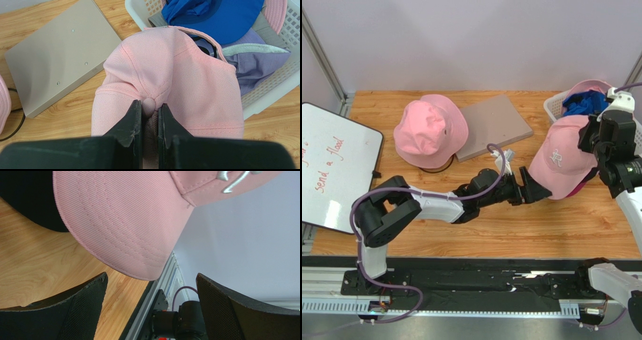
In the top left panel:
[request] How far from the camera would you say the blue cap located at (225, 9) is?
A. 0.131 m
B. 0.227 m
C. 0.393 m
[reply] C. 0.393 m
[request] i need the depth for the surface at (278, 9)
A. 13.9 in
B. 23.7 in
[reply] A. 13.9 in
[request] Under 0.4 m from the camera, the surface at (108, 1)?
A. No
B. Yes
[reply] A. No
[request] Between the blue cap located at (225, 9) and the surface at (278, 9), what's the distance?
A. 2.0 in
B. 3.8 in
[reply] B. 3.8 in
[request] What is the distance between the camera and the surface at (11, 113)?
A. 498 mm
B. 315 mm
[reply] A. 498 mm
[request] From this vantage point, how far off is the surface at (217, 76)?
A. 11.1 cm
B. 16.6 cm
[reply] B. 16.6 cm
